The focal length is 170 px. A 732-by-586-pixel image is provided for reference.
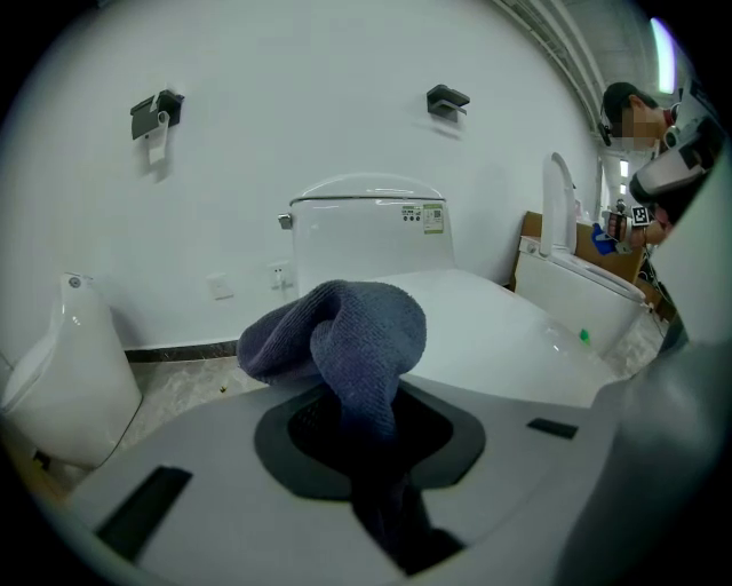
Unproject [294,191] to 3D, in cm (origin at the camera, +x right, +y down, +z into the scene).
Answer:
(-24.2, -33.6, 51.1)

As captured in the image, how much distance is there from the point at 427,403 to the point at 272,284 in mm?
685

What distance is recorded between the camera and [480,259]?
91.7cm

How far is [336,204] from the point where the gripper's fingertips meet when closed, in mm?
312

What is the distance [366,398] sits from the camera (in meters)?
0.067

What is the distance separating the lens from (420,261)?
404 millimetres

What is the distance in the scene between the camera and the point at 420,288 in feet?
0.889

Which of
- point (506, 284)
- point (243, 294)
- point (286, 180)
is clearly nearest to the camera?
point (286, 180)

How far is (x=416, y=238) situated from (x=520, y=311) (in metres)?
0.265

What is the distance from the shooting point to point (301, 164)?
478 mm

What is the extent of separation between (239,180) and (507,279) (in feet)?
5.441

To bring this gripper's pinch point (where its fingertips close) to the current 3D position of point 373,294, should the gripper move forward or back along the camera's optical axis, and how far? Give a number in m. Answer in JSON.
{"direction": "back", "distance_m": 0.023}

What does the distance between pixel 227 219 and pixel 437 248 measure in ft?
2.195

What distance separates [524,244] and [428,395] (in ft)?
3.363

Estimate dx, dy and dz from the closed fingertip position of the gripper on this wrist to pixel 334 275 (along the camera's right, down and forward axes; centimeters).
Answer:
(-7.2, -8.6, 23.6)

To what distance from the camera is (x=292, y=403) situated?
0.063 meters

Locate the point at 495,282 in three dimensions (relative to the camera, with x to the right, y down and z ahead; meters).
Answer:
(0.922, -0.065, 1.060)

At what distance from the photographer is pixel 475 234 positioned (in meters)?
0.827

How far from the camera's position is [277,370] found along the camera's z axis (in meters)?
0.094

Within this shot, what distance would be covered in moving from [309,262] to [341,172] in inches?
16.32

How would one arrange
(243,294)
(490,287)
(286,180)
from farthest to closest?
(243,294) > (286,180) > (490,287)

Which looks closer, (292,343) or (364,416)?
(364,416)

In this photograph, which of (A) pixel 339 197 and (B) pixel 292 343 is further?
(A) pixel 339 197

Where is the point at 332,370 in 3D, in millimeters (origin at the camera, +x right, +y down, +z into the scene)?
(-15, 36, 73)

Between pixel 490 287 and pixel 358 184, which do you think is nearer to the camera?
pixel 490 287

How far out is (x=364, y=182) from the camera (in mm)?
326

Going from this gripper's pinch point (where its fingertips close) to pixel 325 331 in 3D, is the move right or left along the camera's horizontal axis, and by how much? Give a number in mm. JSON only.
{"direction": "left", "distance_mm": 28}
